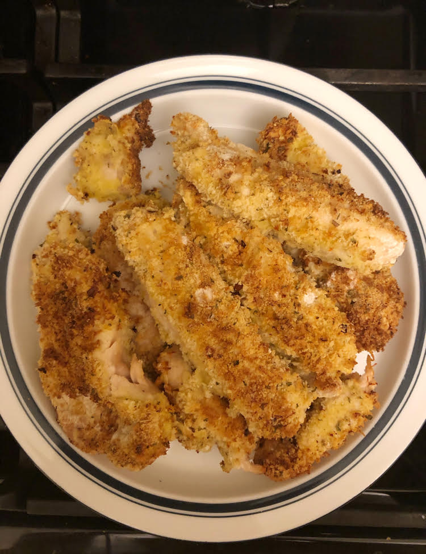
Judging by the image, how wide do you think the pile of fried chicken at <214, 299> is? 19.9 centimetres
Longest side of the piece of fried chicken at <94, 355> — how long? 14.4 centimetres
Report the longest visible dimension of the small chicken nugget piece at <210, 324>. 14.9 centimetres
